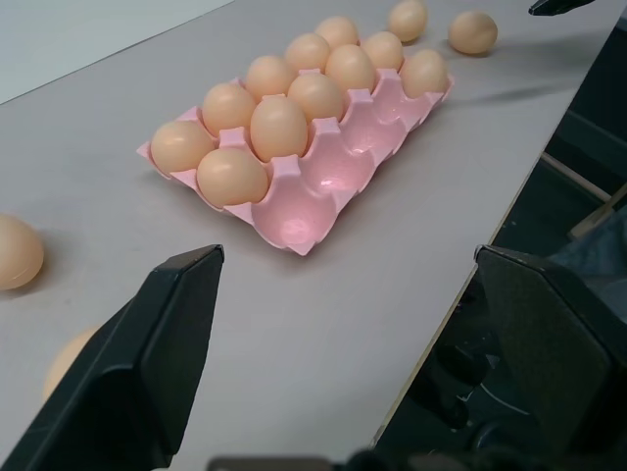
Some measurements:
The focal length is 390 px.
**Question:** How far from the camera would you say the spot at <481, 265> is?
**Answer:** 10.4 cm

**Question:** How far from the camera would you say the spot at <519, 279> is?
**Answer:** 8.5 cm

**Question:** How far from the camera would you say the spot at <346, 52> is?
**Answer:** 29.4 cm

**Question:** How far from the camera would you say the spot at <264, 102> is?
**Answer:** 24.9 cm

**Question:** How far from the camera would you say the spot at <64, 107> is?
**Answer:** 31.1 cm

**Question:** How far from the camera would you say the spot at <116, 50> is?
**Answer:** 36.6 cm

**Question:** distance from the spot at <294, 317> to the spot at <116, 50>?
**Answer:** 32.4 cm

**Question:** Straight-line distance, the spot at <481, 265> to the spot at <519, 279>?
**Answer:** 2.0 cm

